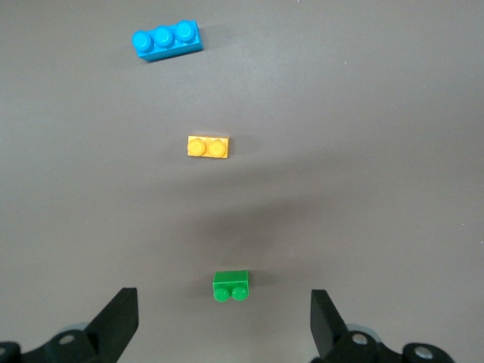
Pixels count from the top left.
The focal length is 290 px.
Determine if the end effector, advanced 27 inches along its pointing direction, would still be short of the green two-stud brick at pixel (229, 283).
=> No
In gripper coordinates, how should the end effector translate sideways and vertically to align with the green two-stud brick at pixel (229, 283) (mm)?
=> In the gripper's frame, pointing the fingers straight at the green two-stud brick at pixel (229, 283) calls for a shift of 16 millimeters to the left and 143 millimeters down.
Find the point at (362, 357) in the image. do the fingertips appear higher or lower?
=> The fingertips are higher in the image.
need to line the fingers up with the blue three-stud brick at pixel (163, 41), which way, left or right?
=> Should be left.
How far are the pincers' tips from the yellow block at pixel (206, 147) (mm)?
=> Something like 324 millimeters.
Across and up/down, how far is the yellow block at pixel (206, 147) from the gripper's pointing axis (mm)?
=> The in-plane displacement from the gripper axis to the yellow block at pixel (206, 147) amounts to 50 millimeters to the left and 95 millimeters up.
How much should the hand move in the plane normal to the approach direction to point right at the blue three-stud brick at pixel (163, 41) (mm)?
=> The gripper should go 104 millimeters to the left and 241 millimeters up.
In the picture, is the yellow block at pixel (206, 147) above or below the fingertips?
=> In the picture, the yellow block at pixel (206, 147) is above the fingertips.
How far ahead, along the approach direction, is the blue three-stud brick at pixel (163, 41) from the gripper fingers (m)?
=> The blue three-stud brick at pixel (163, 41): 0.27 meters.
